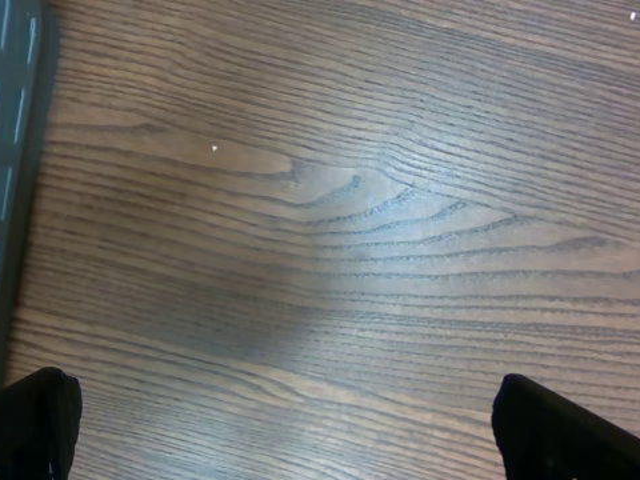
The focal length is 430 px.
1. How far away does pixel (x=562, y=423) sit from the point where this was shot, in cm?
approximately 7.8 cm
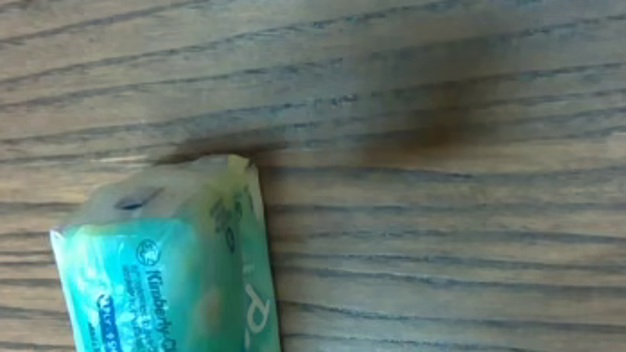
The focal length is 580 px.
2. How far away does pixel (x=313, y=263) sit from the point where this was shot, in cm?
approximately 14.1 cm
